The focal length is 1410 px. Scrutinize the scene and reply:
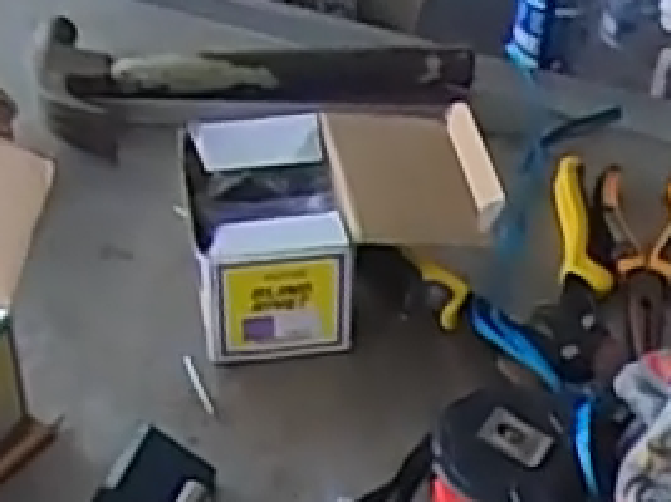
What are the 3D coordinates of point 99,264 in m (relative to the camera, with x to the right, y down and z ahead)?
(-0.140, 0.008, 0.837)

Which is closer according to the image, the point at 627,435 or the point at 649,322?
the point at 627,435

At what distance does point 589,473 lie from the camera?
26.54 inches

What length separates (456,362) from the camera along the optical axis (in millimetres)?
791

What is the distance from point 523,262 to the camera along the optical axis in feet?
2.659

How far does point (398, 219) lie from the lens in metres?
0.737

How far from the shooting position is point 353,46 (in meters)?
0.956

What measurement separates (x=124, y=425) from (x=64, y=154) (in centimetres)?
22.3

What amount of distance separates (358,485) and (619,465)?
137 millimetres

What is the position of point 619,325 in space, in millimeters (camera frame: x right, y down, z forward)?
(159, 42, 785)

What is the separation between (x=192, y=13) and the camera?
970 millimetres

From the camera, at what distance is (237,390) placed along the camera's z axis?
75.9 centimetres

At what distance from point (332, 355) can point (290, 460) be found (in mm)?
73

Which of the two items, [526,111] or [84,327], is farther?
[526,111]

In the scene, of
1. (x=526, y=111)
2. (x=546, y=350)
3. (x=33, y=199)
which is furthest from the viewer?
(x=526, y=111)

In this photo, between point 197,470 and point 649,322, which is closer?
point 197,470

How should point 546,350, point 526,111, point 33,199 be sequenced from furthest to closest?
point 526,111
point 546,350
point 33,199

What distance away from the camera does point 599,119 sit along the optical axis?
92.9 centimetres

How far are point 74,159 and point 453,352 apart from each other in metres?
0.272

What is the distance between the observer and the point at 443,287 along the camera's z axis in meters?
0.786

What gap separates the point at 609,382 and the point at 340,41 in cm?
33.5

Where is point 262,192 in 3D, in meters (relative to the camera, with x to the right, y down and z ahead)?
(-0.040, -0.032, 0.768)
